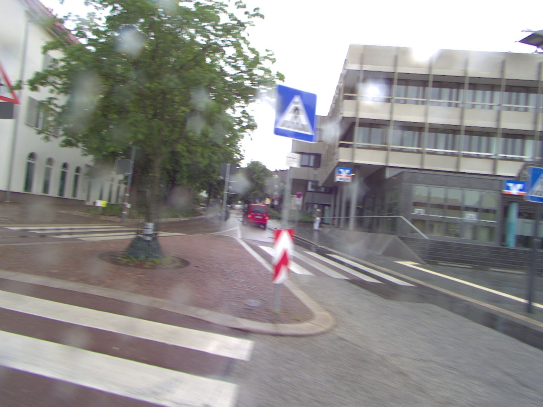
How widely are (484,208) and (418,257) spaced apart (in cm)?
948

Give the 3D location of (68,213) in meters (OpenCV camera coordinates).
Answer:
(-10.68, 0.51, 17.19)

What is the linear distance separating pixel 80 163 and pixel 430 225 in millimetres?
26379

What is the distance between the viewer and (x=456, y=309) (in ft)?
23.9

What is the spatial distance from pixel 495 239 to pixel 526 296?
13.1m

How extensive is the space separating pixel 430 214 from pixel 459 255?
6.68 meters

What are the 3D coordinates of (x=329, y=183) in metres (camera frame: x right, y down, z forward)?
(6.61, -2.20, 38.69)

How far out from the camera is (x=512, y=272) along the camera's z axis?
1373 centimetres

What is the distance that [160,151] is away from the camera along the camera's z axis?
750cm

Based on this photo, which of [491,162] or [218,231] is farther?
[491,162]

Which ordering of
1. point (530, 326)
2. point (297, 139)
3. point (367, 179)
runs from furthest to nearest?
point (367, 179) > point (530, 326) > point (297, 139)

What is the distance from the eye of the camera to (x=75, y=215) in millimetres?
16909

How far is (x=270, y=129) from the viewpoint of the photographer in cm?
471

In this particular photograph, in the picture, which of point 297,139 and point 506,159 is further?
point 506,159

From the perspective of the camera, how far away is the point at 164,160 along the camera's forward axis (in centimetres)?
822

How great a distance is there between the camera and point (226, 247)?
12288 millimetres

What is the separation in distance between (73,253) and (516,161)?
29556 millimetres

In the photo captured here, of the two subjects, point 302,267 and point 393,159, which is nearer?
point 302,267

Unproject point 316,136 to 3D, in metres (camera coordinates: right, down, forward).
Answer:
(0.69, -0.98, 5.20)

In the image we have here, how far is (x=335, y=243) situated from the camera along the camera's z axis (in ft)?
64.9

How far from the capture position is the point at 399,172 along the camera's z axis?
25.1m

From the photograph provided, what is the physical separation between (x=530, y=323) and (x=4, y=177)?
23123 millimetres

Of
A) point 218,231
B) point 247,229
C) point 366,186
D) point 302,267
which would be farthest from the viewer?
point 366,186
